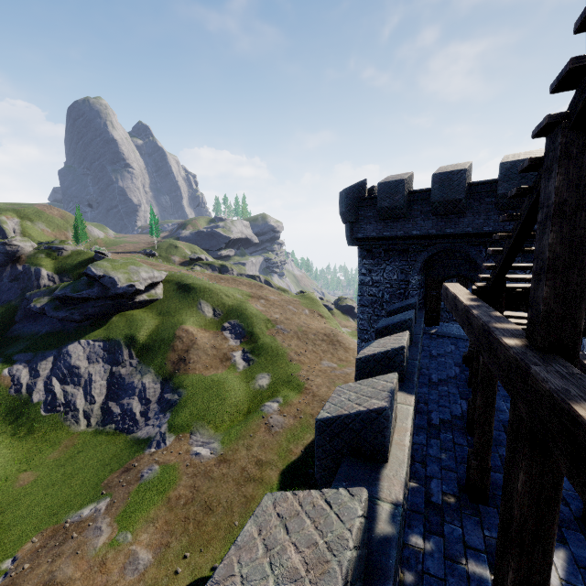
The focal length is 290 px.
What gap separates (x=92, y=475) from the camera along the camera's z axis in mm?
24422

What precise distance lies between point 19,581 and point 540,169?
26.2m

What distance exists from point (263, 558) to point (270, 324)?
40638mm

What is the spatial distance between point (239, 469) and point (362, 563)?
20752 millimetres

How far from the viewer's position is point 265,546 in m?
2.79

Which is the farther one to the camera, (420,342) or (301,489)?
(301,489)

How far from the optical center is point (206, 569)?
14633 mm

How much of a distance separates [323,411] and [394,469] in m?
1.39

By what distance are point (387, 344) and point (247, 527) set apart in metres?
5.67

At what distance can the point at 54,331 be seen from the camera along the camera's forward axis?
3966cm

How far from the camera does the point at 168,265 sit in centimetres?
6203

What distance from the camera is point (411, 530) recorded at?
466 cm

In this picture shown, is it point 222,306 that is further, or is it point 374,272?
point 222,306

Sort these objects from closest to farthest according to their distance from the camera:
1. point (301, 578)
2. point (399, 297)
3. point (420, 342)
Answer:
1. point (301, 578)
2. point (420, 342)
3. point (399, 297)

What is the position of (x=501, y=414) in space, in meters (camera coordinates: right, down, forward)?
(5.48, 3.19, 7.70)

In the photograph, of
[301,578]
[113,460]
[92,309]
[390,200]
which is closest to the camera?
[301,578]

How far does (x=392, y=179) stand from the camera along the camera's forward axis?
47.7 ft

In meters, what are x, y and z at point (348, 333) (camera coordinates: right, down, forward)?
(9.80, 7.21, 51.81)

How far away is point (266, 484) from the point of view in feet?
62.5

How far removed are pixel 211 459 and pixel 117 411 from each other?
1657 centimetres

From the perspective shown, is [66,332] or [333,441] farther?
[66,332]

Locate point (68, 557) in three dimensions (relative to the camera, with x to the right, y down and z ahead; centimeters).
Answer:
(-1219, 1433, 1589)

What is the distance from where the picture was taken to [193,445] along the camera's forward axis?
2414 centimetres
